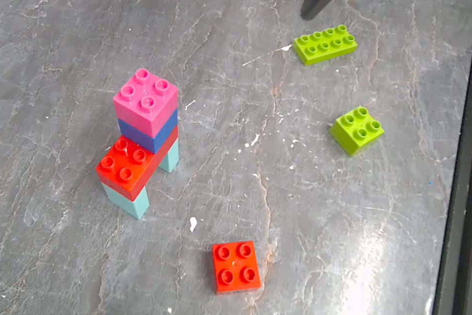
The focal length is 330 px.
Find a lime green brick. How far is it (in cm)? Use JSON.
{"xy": [321, 45], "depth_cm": 35.9}
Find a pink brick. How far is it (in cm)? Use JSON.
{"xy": [148, 97], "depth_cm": 21.3}
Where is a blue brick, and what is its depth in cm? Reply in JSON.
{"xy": [151, 143], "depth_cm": 23.1}
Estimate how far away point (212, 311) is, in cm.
24.5
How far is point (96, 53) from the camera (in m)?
0.37
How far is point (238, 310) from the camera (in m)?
0.25
